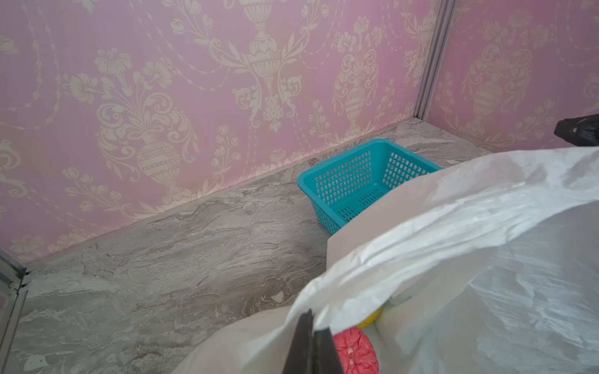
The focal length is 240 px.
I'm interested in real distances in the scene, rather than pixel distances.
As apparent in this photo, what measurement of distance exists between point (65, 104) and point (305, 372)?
580mm

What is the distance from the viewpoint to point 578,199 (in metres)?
0.091

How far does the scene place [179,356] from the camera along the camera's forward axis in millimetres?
368

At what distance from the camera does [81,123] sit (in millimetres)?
464

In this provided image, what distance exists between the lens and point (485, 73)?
2.284 feet

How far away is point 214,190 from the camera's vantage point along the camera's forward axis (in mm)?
664

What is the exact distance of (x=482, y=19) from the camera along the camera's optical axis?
65.8 cm

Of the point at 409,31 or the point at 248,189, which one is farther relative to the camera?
the point at 409,31

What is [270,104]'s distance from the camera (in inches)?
24.42

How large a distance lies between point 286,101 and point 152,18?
0.306 m

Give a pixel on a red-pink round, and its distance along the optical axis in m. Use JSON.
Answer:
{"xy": [358, 359], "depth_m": 0.291}

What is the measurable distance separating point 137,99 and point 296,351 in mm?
553

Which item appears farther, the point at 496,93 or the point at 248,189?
the point at 496,93

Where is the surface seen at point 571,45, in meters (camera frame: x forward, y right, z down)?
(0.526, 0.638, -0.309)

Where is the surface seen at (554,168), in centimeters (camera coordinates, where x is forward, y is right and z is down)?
(9.9, 11.2, -0.8)

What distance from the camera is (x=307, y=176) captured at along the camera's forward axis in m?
0.493

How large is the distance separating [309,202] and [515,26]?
69.4 centimetres

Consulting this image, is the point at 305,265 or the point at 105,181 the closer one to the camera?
the point at 305,265
